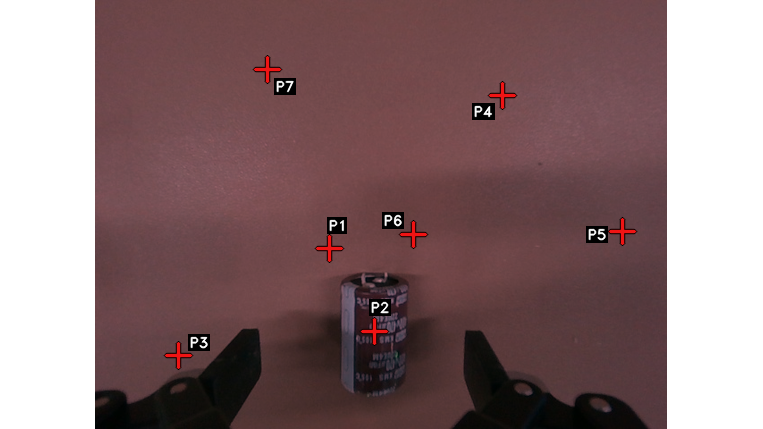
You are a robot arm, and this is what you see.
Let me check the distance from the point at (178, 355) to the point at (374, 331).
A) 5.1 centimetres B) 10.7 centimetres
B) 10.7 centimetres

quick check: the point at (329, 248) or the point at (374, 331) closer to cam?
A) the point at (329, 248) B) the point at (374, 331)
B) the point at (374, 331)

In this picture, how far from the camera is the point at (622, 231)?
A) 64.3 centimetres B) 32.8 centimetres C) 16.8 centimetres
C) 16.8 centimetres

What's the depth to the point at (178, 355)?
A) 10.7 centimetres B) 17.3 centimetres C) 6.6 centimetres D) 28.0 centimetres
B) 17.3 centimetres

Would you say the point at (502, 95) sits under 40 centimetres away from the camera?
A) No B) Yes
B) Yes

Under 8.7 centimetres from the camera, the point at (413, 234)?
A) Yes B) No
B) No

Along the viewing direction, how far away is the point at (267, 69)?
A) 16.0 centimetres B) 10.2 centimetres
A) 16.0 centimetres

